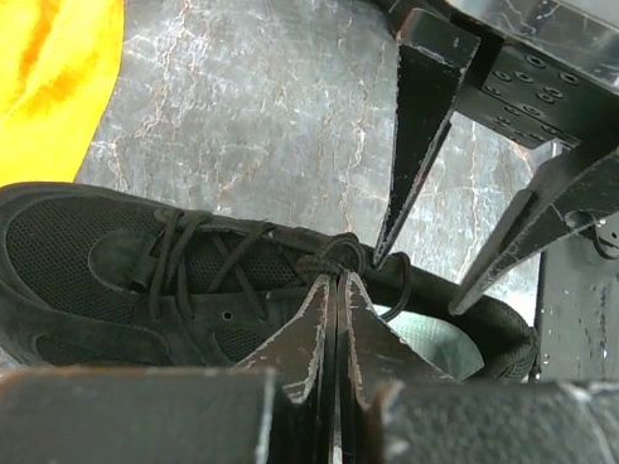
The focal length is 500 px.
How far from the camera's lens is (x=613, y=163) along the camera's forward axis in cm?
12.8

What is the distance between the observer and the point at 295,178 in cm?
35.3

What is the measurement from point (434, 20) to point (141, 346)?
0.174 m

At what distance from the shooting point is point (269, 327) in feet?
0.687

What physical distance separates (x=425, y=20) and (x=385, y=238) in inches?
3.86

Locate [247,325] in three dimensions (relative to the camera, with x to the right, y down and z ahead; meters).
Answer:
(-0.026, 0.039, 0.211)

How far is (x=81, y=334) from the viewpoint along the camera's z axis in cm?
21.9

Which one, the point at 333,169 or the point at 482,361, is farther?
the point at 333,169

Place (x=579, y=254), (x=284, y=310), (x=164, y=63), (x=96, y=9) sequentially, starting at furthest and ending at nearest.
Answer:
(x=579, y=254) > (x=164, y=63) > (x=96, y=9) > (x=284, y=310)

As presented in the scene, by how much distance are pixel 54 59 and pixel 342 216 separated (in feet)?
0.669

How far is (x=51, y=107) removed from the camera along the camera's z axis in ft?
0.997

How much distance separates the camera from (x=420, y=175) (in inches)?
7.12

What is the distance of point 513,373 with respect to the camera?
0.211 m

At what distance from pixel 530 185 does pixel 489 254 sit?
0.031 metres

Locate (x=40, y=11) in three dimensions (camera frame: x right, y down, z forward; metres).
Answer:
(-0.152, -0.125, 0.287)

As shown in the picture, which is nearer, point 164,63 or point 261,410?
point 261,410

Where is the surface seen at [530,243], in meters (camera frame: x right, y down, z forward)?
(0.080, 0.004, 0.173)

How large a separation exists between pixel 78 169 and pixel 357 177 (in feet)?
0.613

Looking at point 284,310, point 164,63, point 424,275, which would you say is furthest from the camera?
point 164,63

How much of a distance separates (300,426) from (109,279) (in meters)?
0.187

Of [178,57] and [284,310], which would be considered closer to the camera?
[284,310]

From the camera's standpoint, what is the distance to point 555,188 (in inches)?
6.20

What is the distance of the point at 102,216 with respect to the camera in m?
0.228
